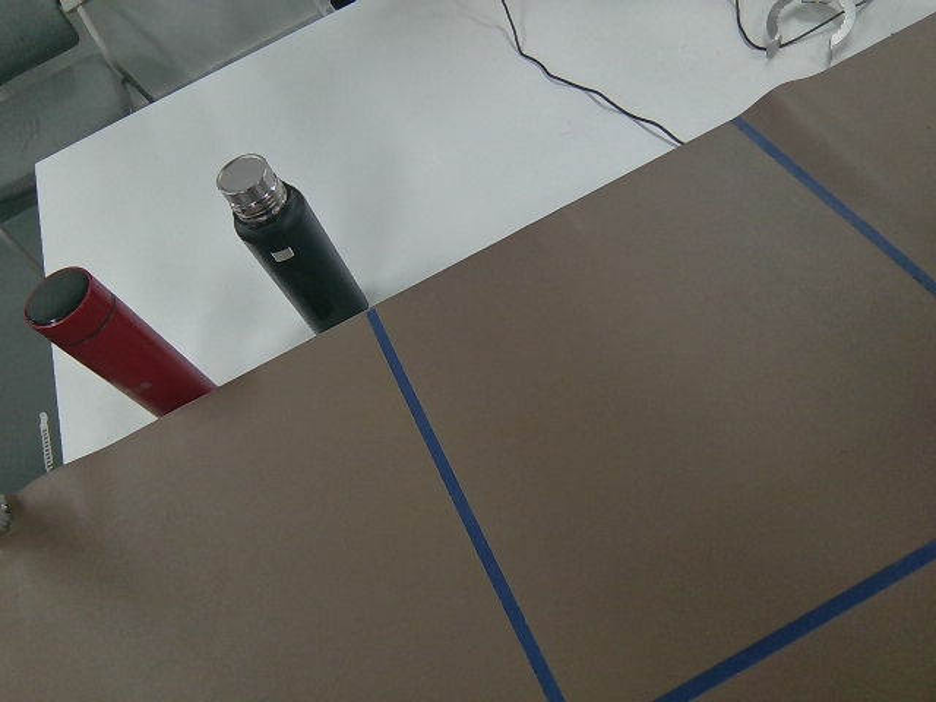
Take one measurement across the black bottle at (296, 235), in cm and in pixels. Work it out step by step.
Physical span ≈ 6.5 cm
Opposite edges: (258, 259), (318, 222)
Span in the image = sqrt((318 - 258)^2 + (259 - 222)^2) = 70 px
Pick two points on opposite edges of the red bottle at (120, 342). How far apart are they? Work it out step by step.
Physical span ≈ 6.0 cm
Opposite edges: (96, 372), (141, 319)
Span in the image = sqrt((141 - 96)^2 + (372 - 319)^2) = 70 px
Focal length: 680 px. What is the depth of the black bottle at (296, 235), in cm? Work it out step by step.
Distance from the camera = focal length * physical span / span in the image = 680 * 6.5 / 70 = 63.1 cm
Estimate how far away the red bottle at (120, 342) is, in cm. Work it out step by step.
Distance from the camera = focal length * physical span / span in the image = 680 * 6.0 / 70 = 58.3 cm
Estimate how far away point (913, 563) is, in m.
0.434
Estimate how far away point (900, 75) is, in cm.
64.1
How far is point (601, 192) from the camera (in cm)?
65.1
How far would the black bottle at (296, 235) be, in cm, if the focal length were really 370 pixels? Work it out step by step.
Distance from the camera = focal length * physical span / span in the image = 370 * 6.5 / 70 = 34.4 cm
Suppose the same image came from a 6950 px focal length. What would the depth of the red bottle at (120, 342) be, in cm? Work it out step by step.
Distance from the camera = focal length * physical span / span in the image = 6950 * 6.0 / 70 = 595.7 cm
